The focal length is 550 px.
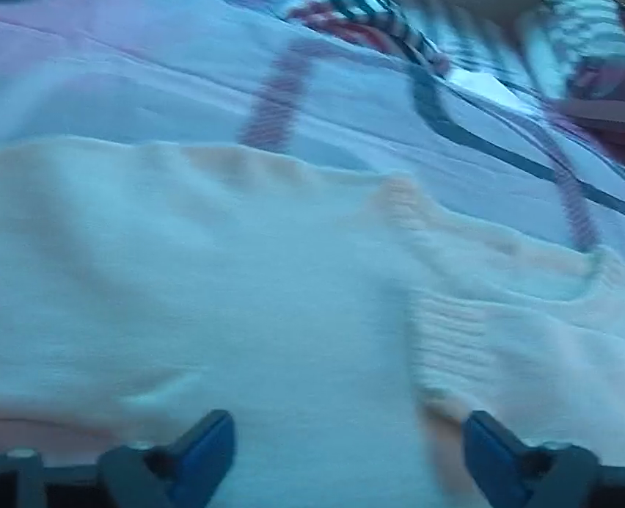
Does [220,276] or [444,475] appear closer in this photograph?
[444,475]

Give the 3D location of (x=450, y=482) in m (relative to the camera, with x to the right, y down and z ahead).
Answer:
(0.051, 0.085, 0.186)

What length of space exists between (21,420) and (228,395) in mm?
73

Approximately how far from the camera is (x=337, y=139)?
34.3cm

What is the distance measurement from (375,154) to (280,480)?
22.8cm

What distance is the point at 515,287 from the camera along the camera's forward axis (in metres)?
0.288

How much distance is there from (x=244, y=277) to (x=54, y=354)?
8.4 centimetres

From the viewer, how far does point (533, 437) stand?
0.212 m

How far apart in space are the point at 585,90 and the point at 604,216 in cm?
108.7

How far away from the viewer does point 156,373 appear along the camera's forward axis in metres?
0.181

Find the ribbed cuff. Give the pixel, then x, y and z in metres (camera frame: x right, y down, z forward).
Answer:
(451, 342), at (0.062, 0.040, 0.239)

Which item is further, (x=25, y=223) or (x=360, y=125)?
(x=360, y=125)

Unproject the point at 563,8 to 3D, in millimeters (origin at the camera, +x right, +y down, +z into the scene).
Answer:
(776, -798, 1483)

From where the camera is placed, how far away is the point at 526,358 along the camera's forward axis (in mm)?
247

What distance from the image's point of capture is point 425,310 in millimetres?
248

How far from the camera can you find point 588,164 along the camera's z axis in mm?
454

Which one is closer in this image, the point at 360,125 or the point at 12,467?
the point at 12,467

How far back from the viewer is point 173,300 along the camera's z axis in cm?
20.5

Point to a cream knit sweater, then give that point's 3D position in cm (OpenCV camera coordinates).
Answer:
[88,294], at (-8.6, 1.4, 19.8)
